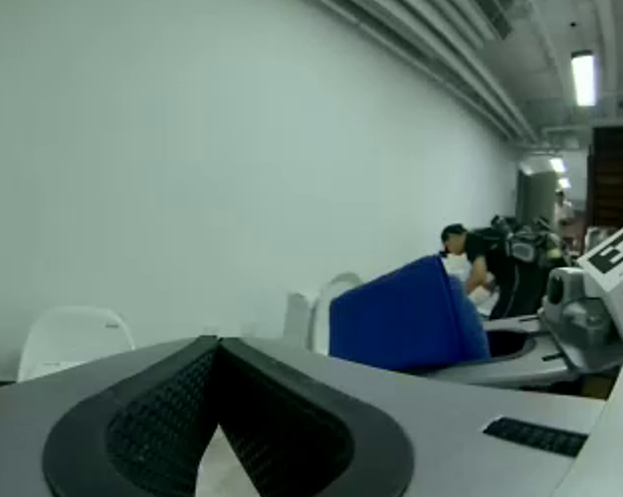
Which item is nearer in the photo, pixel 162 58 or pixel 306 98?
pixel 162 58

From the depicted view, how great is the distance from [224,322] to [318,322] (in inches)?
21.90

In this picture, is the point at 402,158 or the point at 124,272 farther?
the point at 402,158

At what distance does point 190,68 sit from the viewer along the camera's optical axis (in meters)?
1.32

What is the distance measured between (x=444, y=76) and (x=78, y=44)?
3.41m

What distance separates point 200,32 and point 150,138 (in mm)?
697

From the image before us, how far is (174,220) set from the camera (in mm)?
1424

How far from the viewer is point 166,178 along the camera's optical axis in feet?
4.44

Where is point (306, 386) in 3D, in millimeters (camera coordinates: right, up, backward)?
(0, -35, -78)

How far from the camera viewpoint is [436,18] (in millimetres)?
2020

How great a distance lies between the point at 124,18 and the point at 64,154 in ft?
2.57

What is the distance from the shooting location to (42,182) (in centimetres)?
94.9

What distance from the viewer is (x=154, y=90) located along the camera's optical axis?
3.995 feet

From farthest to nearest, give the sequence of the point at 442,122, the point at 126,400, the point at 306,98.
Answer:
the point at 442,122, the point at 306,98, the point at 126,400

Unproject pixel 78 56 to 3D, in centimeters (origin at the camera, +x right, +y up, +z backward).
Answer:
(-102.9, 88.5, -92.0)

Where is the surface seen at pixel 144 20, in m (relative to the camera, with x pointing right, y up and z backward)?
(-0.782, 1.166, -1.090)

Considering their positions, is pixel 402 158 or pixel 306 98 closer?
pixel 306 98

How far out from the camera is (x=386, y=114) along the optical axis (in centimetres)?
246.2

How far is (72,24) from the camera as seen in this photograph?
0.85m

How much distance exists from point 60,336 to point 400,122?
2.85m

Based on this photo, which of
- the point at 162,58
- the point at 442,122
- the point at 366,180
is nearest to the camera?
the point at 162,58

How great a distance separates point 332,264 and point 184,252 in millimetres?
1097

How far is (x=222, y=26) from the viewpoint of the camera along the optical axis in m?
1.39
